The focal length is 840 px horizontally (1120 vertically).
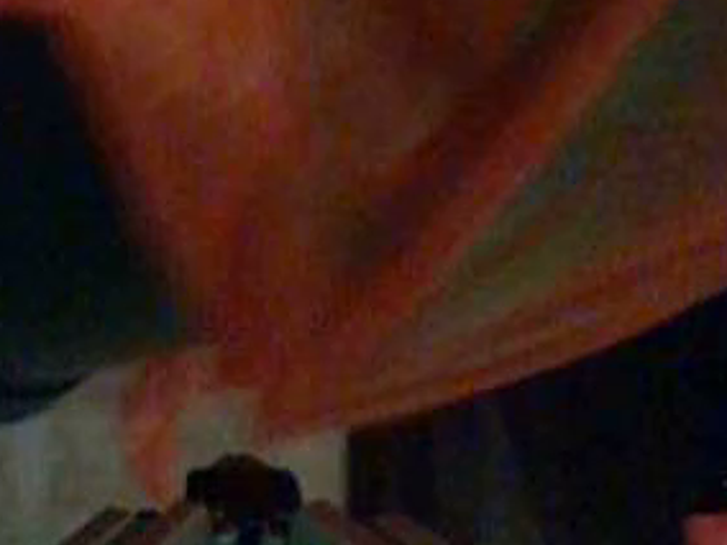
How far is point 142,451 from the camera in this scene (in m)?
0.382

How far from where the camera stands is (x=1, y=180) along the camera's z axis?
214mm

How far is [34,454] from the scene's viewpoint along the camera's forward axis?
1.012 ft

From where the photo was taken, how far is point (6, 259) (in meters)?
0.225
